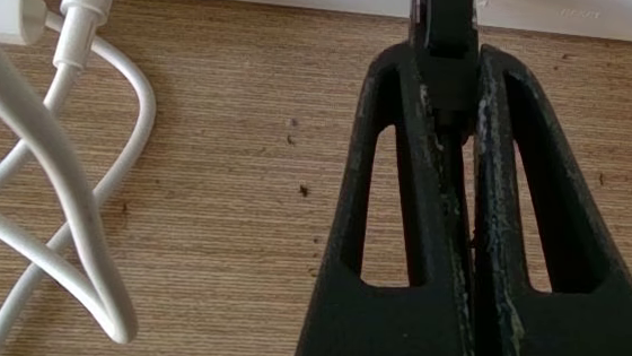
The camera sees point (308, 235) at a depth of 0.15m.
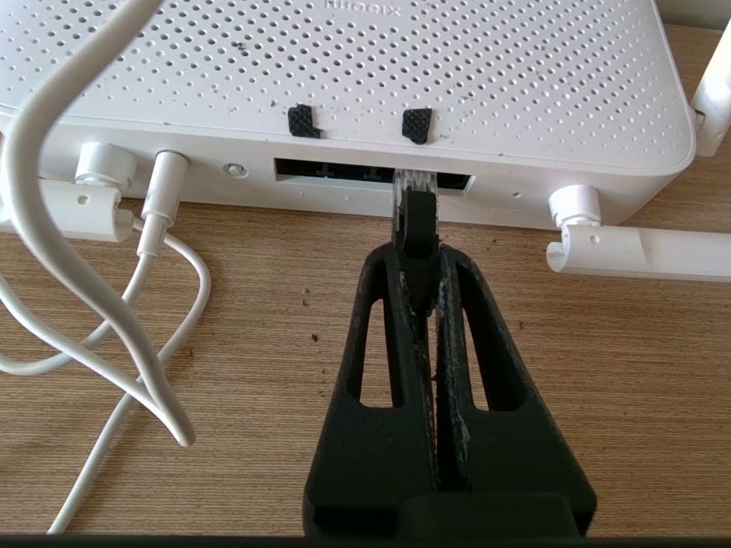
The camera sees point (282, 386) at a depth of 0.14m.
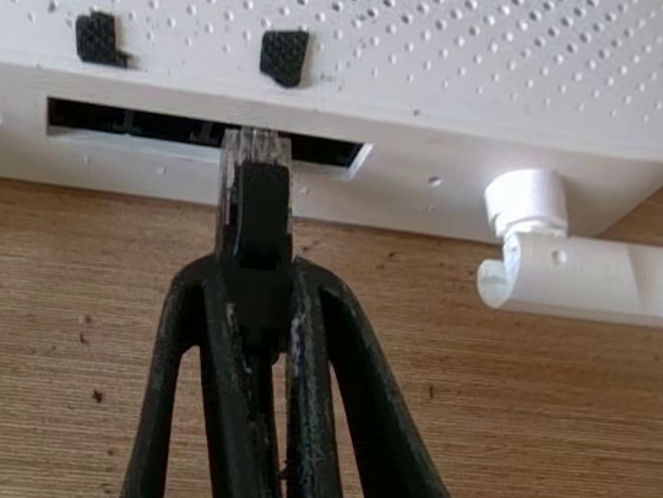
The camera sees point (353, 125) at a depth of 0.14m.
